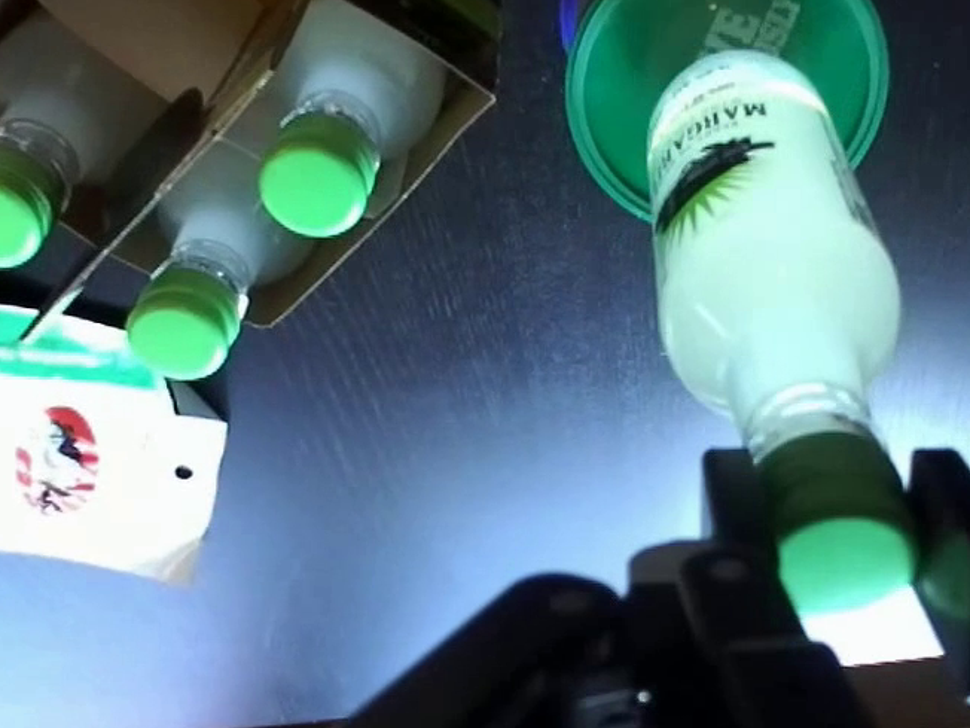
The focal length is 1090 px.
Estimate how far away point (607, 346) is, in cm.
49.8
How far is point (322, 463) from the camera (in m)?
0.527
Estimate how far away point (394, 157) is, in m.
0.306
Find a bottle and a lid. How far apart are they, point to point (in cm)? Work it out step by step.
Bottle: pixel (774, 256), depth ~ 20.1 cm
Lid: pixel (616, 79), depth ~ 29.2 cm
Difference across the image ~ 6.7 cm
Depth difference = 29.2 - 20.1 = 9.1 cm
Total distance = sqrt(difference across the image**2 + depth difference**2) = sqrt(6.7**2 + 9.1**2) = 11.3 cm
